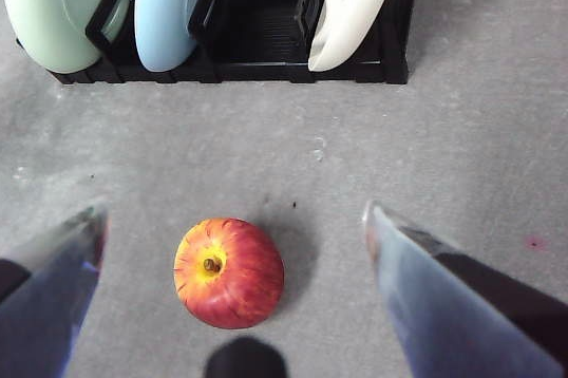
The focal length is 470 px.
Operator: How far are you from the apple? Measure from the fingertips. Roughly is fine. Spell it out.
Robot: seventeen centimetres
